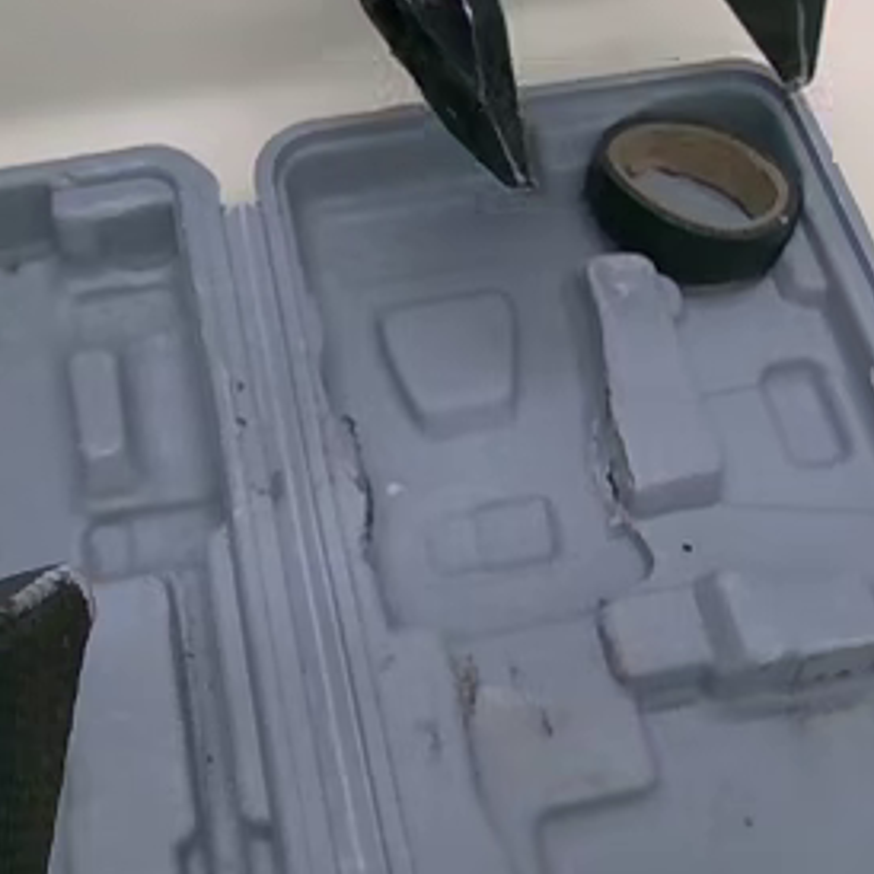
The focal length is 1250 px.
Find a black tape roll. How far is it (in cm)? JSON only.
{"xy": [696, 250], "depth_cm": 25.3}
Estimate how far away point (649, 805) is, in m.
0.21
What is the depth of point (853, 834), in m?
0.21
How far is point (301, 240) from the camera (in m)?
0.27
